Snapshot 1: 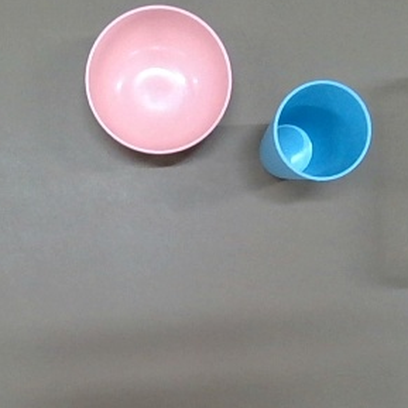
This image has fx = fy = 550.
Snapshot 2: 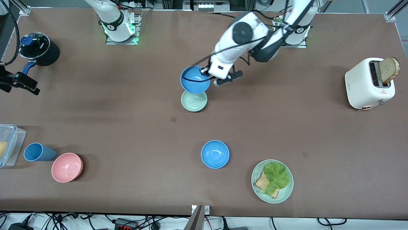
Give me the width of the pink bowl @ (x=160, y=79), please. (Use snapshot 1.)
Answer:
5 inches
